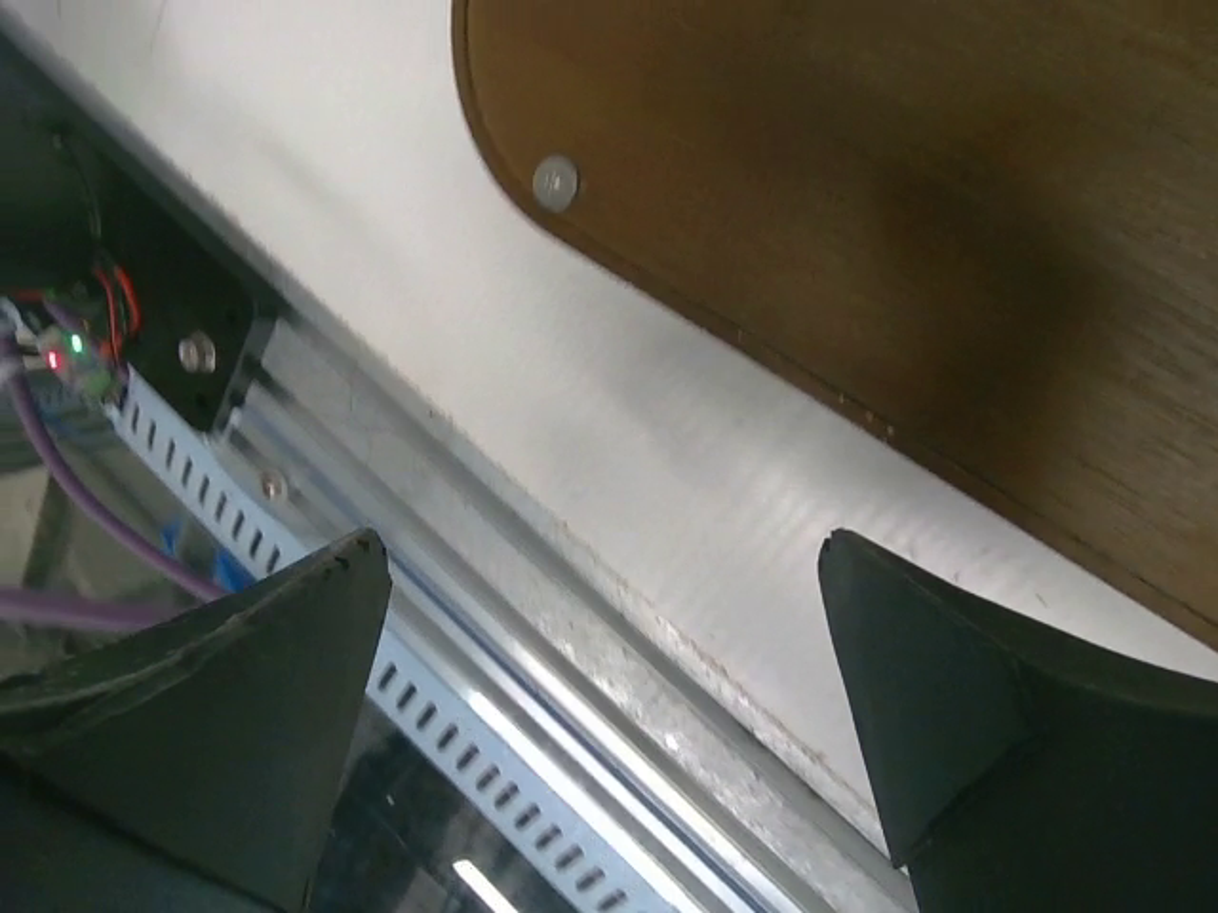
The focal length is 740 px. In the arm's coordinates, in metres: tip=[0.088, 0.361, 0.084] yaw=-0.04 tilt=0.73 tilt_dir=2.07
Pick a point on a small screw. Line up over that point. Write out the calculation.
Small screw: pixel (196, 350)
Where the gripper would land: (704, 467)
Gap right in the image ≈ -0.193 m
Gap up in the image ≈ 0.023 m
Image right, in the arm's axes = (cos(yaw), sin(yaw)) = (cos(-0.04), sin(-0.04)) = (0.999, -0.040)
Image up, in the arm's axes = (-sin(yaw), cos(yaw)) = (0.040, 0.999)
Move = gap right × image right + gap up × image up = -0.193 × (0.999, -0.040) + 0.023 × (0.040, 0.999) = (-0.192, 0.031) m
Target = tip + move = (0.088, 0.361) + (-0.192, 0.031) = (-0.104, 0.392) m
Length of the move = √((-0.192)² + 0.031²) = 0.194 m
Lined up to begin with (within 0.02 m)? 0.194 ≥ 0.02, so no
